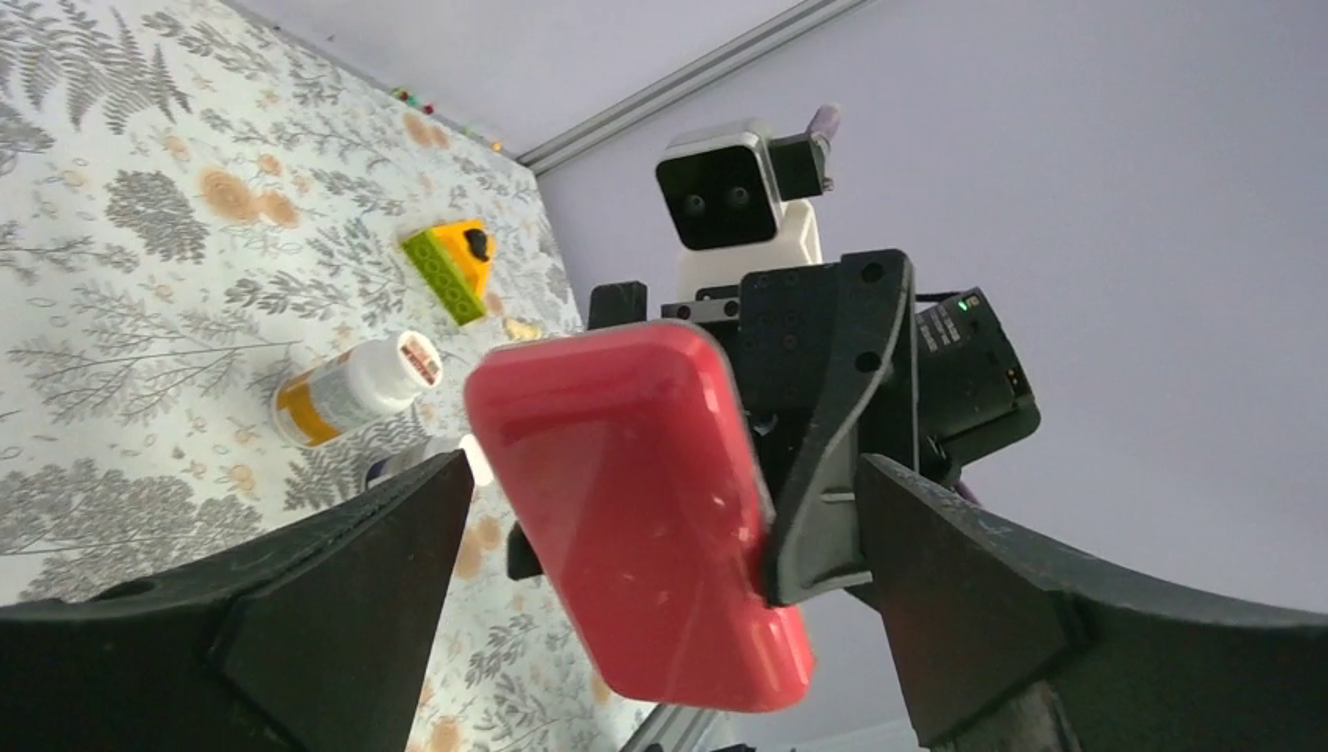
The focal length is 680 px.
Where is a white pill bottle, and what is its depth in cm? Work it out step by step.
Position in the image: (367, 384)
Edges: (272, 422), (438, 355)
Apparent size = √((438 − 272)² + (422 − 355)²) = 179 px
Physical size ≈ 11.7 cm
Depth = focal length × physical size ÷ apparent size = 680 × 11.7 ÷ 179 = 44.4 cm
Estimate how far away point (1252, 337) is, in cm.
69.9
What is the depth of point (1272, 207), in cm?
69.1
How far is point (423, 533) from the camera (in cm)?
12.1
